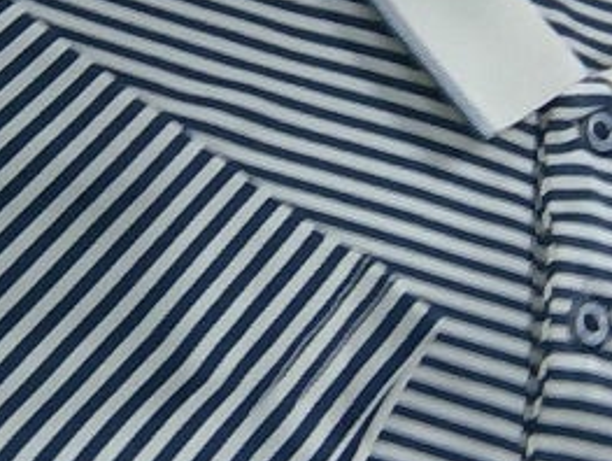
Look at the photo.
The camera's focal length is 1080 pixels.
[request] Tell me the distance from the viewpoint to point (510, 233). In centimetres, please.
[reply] 26.8
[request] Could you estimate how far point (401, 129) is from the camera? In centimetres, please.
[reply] 26.3
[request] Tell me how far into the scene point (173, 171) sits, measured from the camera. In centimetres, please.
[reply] 23.6
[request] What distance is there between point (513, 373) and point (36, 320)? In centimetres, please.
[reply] 11.0
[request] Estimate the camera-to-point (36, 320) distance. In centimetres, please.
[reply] 21.9
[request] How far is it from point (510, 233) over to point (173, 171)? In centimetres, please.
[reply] 8.5
